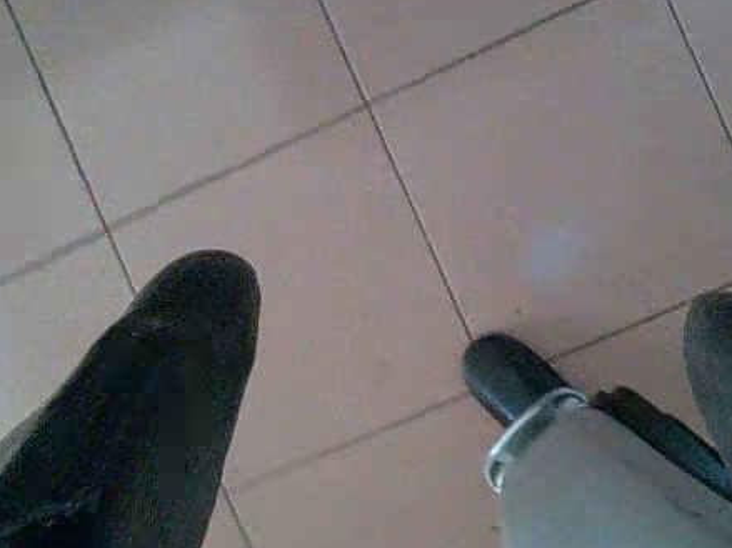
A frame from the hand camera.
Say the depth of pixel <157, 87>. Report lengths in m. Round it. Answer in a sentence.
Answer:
From the lens, pixel <157, 87> is about 0.69 meters away.
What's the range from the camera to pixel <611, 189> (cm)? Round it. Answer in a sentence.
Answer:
The camera is separated from pixel <611, 189> by 61 centimeters.
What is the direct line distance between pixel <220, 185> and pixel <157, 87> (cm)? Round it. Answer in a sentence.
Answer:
The Euclidean distance from pixel <220, 185> to pixel <157, 87> measures 12 centimeters.
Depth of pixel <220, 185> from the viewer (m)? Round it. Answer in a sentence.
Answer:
The z-distance from the camera to pixel <220, 185> is 0.69 meters.
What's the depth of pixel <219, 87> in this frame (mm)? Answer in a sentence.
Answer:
Pixel <219, 87> is at a depth of 680 millimeters.
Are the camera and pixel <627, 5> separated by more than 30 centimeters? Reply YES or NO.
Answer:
YES
